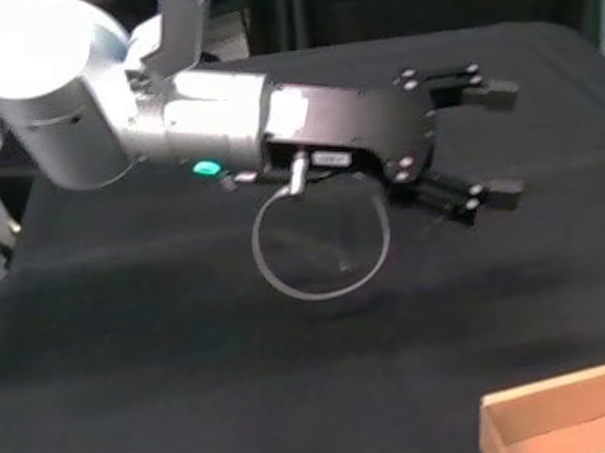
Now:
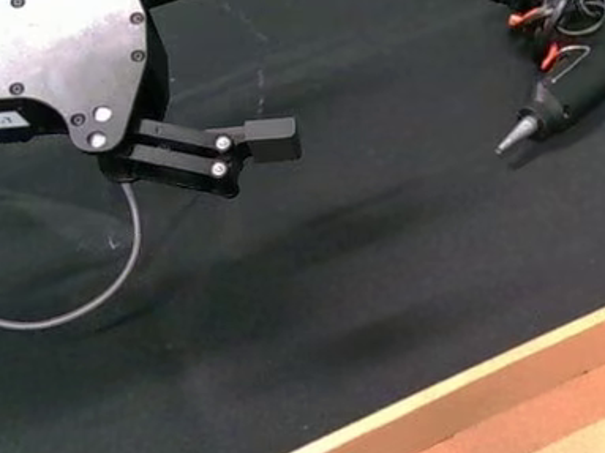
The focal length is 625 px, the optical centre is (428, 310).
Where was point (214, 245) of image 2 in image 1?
[416, 277]
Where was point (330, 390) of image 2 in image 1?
[502, 379]
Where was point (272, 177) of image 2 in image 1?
[459, 241]
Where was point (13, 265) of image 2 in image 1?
[269, 270]
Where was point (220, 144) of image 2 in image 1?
[472, 190]
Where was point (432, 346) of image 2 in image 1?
[577, 362]
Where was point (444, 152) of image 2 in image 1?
[586, 242]
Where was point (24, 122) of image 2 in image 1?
[348, 162]
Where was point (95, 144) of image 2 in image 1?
[399, 177]
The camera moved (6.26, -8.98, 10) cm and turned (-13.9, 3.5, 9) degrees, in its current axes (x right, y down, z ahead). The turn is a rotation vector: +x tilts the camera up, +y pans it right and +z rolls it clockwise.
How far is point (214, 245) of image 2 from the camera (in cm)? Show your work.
Same point in image 1: (416, 277)
Lens distortion: small
Corrected for the turn = (416, 277) rotated by (13.9, -3.5, -9) degrees = (359, 126)
Shift in x = 359 - 214 = 145 px
Pixels from centre = 359 - 428 = -69 px
Depth = (focal length · move right - pixels from centre · move ahead) / shift = (625 · 6.26 - (-69) · 10) / 145 = (3912.5 - (-690)) / 145 = 4602.5 / 145 = 31.7 cm
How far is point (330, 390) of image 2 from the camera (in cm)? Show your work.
Same point in image 1: (502, 379)
Lens distortion: small
Corrected for the turn = (502, 379) rotated by (13.9, -3.5, -9) degrees = (462, 218)
Shift in y = 218 - 390 = -172 px
Pixels from centre = 218 - 310 = -92 px
Depth = (focal length · move down - pixels from centre · move ahead) / shift = (625 · (-8.98) - (-92) · 10) / (-172) = (-5612.5 - (-920)) / (-172) = -4692.5 / (-172) = 27.3 cm
